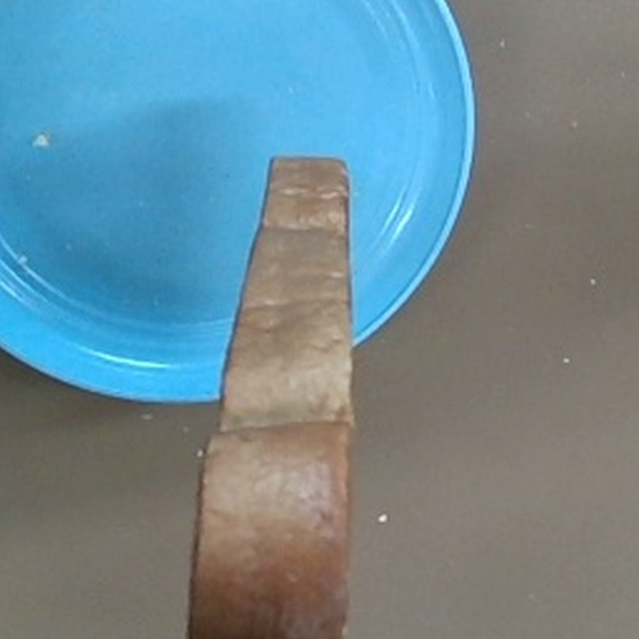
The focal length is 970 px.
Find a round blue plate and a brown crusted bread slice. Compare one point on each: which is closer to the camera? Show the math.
Round blue plate: at (170, 18), depth ≈ 32.7 cm
Brown crusted bread slice: at (265, 637), depth ≈ 11.8 cm
Depths: 11.8 < 32.7
Closer: brown crusted bread slice
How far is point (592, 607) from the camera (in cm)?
52.8
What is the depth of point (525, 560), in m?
0.498
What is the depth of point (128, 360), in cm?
36.8
